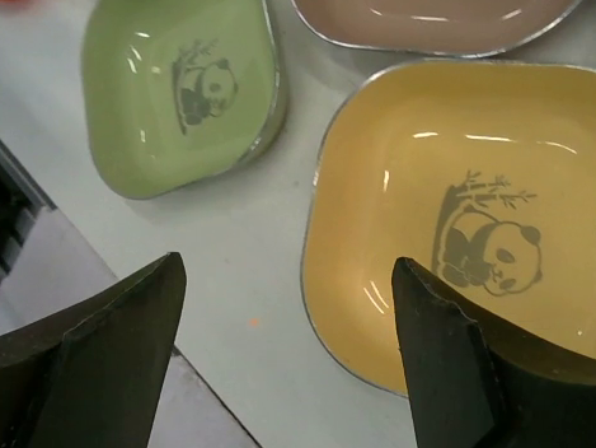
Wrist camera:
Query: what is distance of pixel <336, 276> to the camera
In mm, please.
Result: Pixel <336, 276> sits about 249 mm away.
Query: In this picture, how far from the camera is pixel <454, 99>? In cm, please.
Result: 22.8 cm, roughly.
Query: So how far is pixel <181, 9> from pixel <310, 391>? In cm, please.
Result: Best guess: 25.2 cm.
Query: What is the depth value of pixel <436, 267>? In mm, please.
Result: About 238 mm.
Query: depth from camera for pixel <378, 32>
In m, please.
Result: Estimated at 0.257 m.
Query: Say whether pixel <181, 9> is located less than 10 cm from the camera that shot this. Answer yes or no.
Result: no
